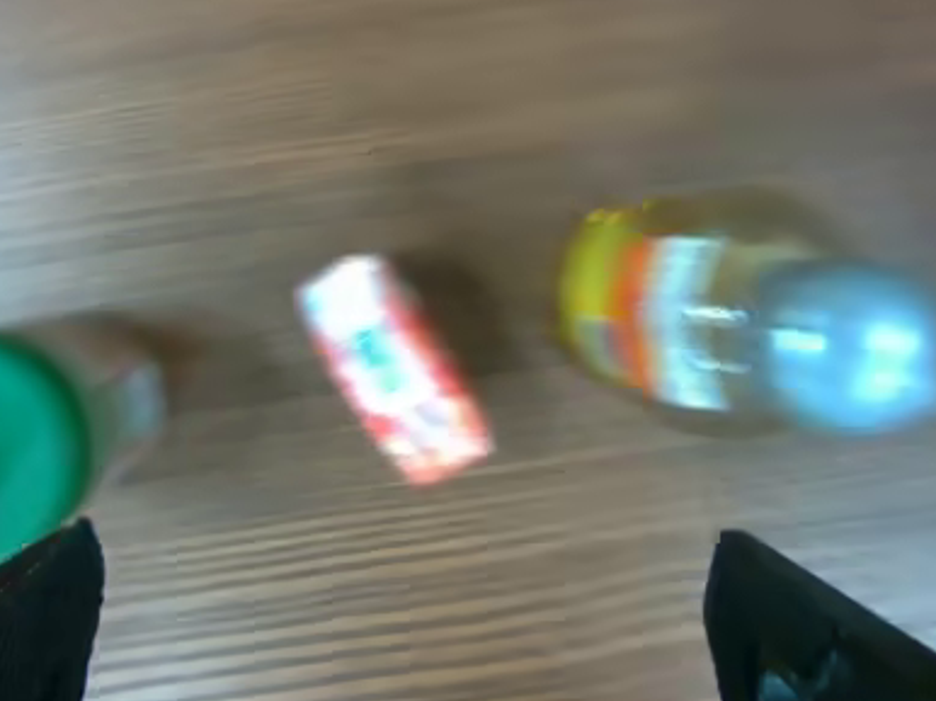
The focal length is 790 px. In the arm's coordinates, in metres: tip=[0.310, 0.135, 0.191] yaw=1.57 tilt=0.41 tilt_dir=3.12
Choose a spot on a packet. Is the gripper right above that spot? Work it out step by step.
Packet: at (398, 401)
Where the gripper would land: (398, 382)
Offset right in the picture ≈ 0.000 m
Offset up in the picture ≈ -0.007 m
Picture right, in the arm's axes = (cos(yaw), sin(yaw)) = (cos(1.57), sin(1.57)) = (0.001, 1.000)
Picture up, in the arm's axes = (-sin(yaw), cos(yaw)) = (-1.000, 0.001)
Move = offset right × picture right + offset up × picture up = 0.000 × (0.001, 1.000) + (-0.007) × (-1.000, 0.001) = (0.007, 0.000) m
New position = tip + move = (0.310, 0.135) + (0.007, 0.000) = (0.317, 0.135) m
Length of the move = √(0.007² + 0.000²) = 0.007 m
Lined up (within 0.02 m)? 0.007 < 0.02, so yes
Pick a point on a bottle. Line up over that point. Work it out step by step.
Bottle: at (738, 318)
Where the gripper would land: (398, 382)
Offset right in the picture ≈ 0.065 m
Offset up in the picture ≈ 0.026 m
Picture right, in the arm's axes = (cos(yaw), sin(yaw)) = (cos(1.57), sin(1.57)) = (0.001, 1.000)
Picture up, in the arm's axes = (-sin(yaw), cos(yaw)) = (-1.000, 0.001)
Move = offset right × picture right + offset up × picture up = 0.065 × (0.001, 1.000) + 0.026 × (-1.000, 0.001) = (-0.026, 0.065) m
New position = tip + move = (0.310, 0.135) + (-0.026, 0.065) = (0.284, 0.200) m
Length of the move = √((-0.026)² + 0.065²) = 0.070 m
Lined up already (within 0.02 m)? 0.070 ≥ 0.02, so no
